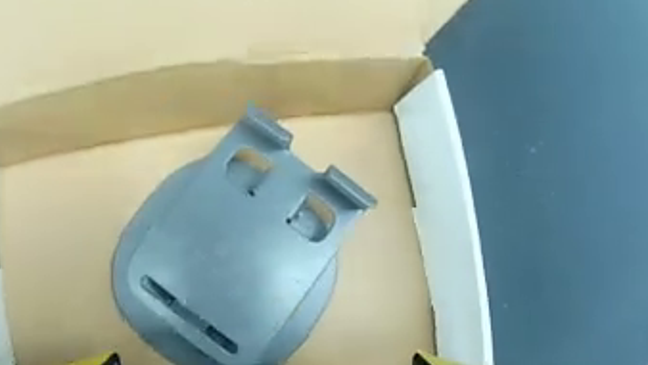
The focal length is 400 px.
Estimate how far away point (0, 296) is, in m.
0.152
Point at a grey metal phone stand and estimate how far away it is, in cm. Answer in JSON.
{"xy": [227, 256], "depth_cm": 14.9}
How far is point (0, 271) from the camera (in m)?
0.152
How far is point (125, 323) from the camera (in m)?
0.156
